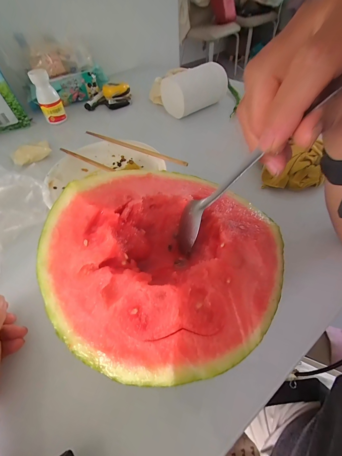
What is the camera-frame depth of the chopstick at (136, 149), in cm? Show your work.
Edges: (85, 131), (188, 165)
Real size across the view ≈ 20.4 cm
Apparent size = sqrt((188 - 85)^2 + (165 - 131)^2) = 108 px
Focal length ≈ 220 px
Depth = focal length * real size / apparent size = 220 * 20.4 / 108 = 41.6 cm
